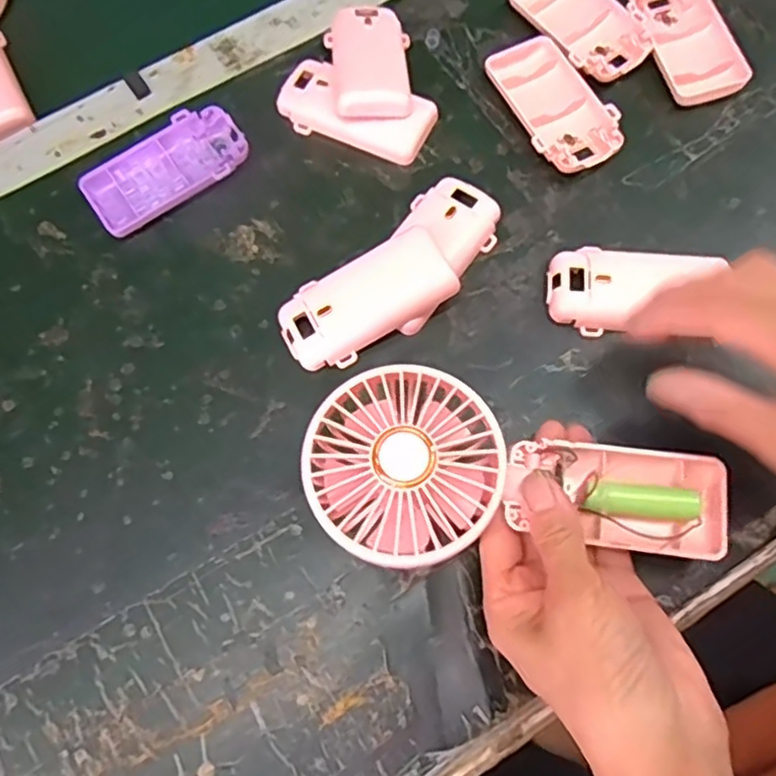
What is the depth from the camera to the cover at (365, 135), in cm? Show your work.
Edges: (282, 86), (427, 138)
Actual size parallel to the image plane ≈ 9.3 cm
Apparent size = sqrt((427 - 282)^2 + (138 - 86)^2) = 154 px
Focal length ≈ 660 px
Depth = focal length * actual size / apparent size = 660 * 9.3 / 154 = 39.9 cm
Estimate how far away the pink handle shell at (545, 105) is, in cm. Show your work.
Edges: (520, 43), (598, 164)
Actual size parallel to the image plane ≈ 8.6 cm
Apparent size = sqrt((598 - 520)^2 + (164 - 43)^2) = 144 px
Depth = focal length * actual size / apparent size = 660 * 8.6 / 144 = 39.4 cm
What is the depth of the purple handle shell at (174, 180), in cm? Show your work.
Edges: (96, 215), (235, 123)
Actual size parallel to the image plane ≈ 9.9 cm
Apparent size = sqrt((235 - 96)^2 + (215 - 123)^2) = 167 px
Depth = focal length * actual size / apparent size = 660 * 9.9 / 167 = 39.1 cm
